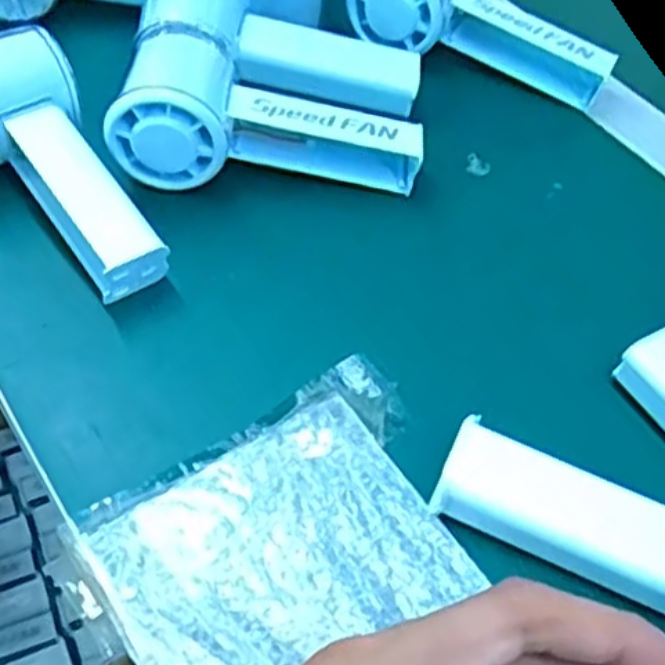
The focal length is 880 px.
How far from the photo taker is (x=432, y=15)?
19.35 inches

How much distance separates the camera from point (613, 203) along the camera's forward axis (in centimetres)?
46.2

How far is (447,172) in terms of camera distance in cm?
46.3

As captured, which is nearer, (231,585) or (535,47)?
(231,585)

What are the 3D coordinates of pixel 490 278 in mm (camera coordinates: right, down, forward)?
(77, -26, 433)

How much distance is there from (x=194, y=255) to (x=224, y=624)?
0.182 m

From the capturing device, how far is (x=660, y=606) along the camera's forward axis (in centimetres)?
31.4

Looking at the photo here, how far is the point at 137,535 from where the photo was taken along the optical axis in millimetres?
322

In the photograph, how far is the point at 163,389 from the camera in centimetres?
36.6

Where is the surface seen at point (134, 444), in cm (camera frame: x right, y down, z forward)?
(-7.8, 4.4, 34.6)

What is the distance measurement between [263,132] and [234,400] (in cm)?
14.2

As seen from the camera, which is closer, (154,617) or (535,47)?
(154,617)

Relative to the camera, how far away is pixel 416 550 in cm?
32.9

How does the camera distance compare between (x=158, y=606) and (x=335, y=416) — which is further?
(x=335, y=416)

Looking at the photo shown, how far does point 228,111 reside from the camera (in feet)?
1.369

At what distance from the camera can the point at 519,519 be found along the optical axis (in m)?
0.323

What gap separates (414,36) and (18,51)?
216 millimetres

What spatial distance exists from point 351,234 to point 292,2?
0.163 metres

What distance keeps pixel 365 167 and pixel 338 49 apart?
0.248 feet

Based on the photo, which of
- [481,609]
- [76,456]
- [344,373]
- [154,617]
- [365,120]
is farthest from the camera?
[365,120]

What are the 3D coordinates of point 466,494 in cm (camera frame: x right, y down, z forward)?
(4.9, 5.9, 32.6)

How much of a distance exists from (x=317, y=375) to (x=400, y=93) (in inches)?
6.91

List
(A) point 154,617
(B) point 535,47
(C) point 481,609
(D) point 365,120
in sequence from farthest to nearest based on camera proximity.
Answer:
(B) point 535,47, (D) point 365,120, (A) point 154,617, (C) point 481,609
